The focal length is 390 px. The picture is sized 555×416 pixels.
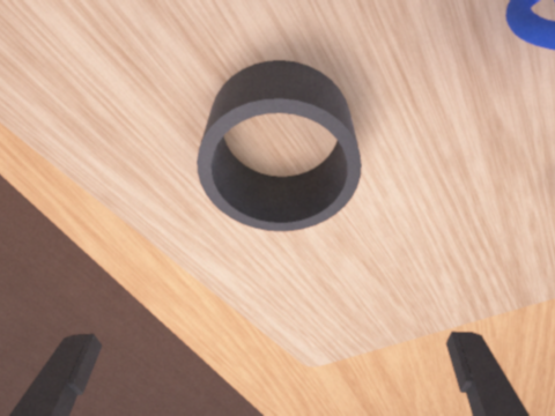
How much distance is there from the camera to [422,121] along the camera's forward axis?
248 mm

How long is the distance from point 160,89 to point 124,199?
9.8 cm

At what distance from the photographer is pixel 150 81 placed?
236mm

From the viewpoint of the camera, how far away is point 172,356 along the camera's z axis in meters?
2.054

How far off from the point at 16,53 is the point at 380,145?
22.2 centimetres

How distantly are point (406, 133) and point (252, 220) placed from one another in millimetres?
116

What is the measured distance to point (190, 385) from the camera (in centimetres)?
228.3

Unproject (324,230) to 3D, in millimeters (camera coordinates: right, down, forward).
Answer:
(38, 18, 317)

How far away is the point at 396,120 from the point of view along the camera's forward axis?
0.248m

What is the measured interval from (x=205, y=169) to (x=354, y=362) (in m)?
0.350

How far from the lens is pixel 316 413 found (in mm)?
573

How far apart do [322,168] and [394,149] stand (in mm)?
51

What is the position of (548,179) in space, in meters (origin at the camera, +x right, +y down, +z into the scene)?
(0.199, -0.021, 0.276)

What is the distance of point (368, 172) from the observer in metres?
0.276

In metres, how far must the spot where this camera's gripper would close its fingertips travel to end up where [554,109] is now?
0.236

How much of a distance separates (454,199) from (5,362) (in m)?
2.515

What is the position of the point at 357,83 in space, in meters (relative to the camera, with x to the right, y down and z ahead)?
(0.048, -0.075, 0.232)

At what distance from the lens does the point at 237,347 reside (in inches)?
17.53

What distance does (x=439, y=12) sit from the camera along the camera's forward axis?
0.204 metres
